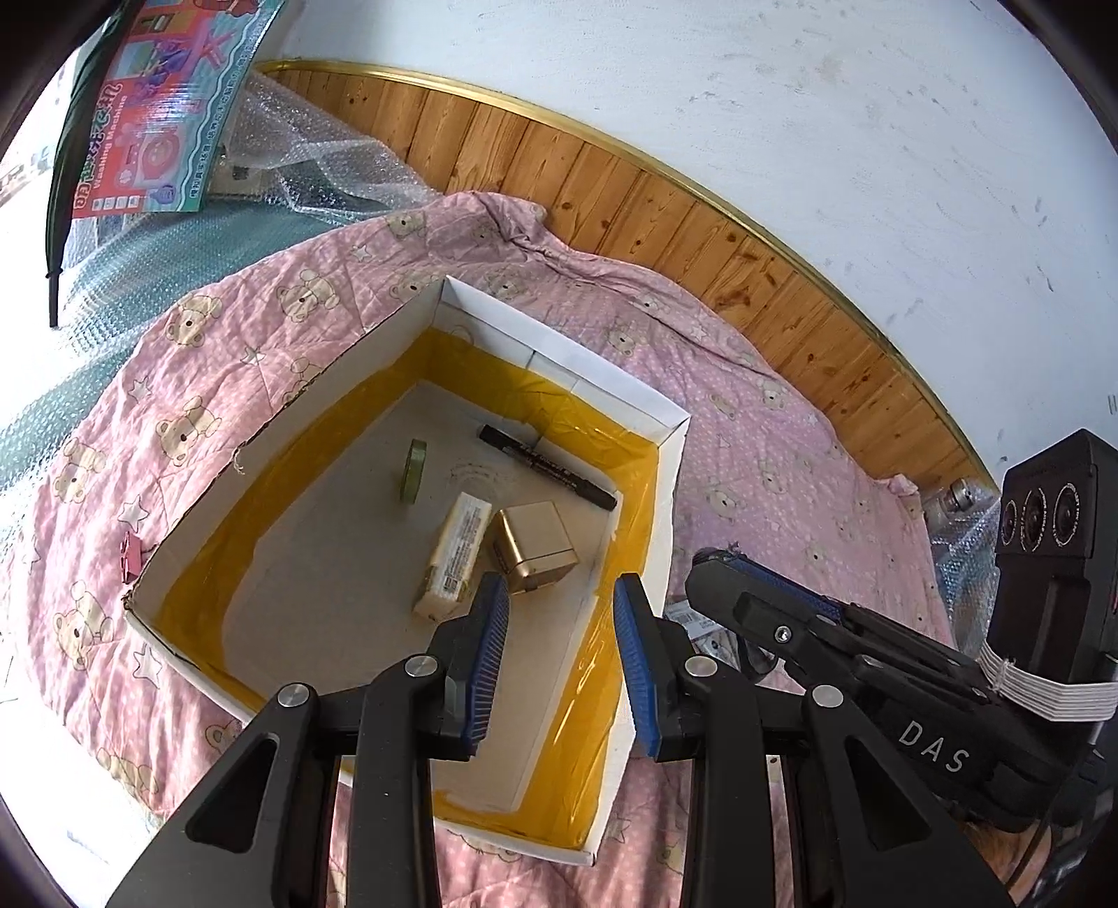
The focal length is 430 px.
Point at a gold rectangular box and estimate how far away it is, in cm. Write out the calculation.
Position in the image: (530, 537)
Edges: (496, 559), (565, 530)
Apparent span = sqrt((565 - 496)**2 + (559 - 530)**2) = 75 px
Real span ~ 5.4 cm
Depth = focal length * real span / apparent span = 430 * 5.4 / 75 = 31.0 cm
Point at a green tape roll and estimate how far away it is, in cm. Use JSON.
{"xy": [417, 455], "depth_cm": 29.1}
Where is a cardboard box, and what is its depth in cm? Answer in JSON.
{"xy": [288, 575], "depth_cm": 24.8}
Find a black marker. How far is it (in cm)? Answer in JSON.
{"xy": [490, 436], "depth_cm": 37.7}
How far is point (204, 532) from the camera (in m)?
0.151
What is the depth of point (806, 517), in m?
0.540
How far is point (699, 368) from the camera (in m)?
0.617
